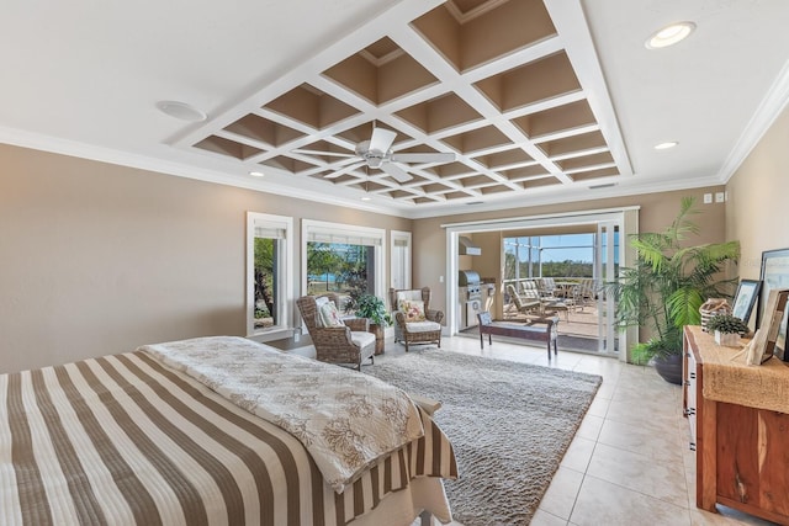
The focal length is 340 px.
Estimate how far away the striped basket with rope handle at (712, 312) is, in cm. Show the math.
Edges: (700, 325), (728, 301)
Physical size ≈ 30.0 cm
Size in the image = √((728 - 700)² + (325 - 301)²) = 37 px
Distance = focal length · physical size / size in the image = 340 · 30.0 / 37 = 275.7 cm
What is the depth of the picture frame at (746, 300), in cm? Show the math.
Edges: (757, 279), (744, 324)
Physical size ≈ 35.9 cm
Size in the image = √((757 - 744)² + (324 - 279)²) = 47 px
Distance = focal length · physical size / size in the image = 340 · 35.9 / 47 = 259.7 cm
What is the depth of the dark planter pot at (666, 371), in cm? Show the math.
Edges: (673, 353), (673, 384)
Physical size ≈ 33.9 cm
Size in the image = 384 - 353 = 31 px
Distance = focal length · physical size / size in the image = 340 · 33.9 / 31 = 371.8 cm
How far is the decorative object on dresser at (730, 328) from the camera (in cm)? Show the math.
Edges: (707, 329), (747, 329)
Physical size ≈ 26.4 cm
Size in the image = 747 - 707 = 40 px
Distance = focal length · physical size / size in the image = 340 · 26.4 / 40 = 224.4 cm
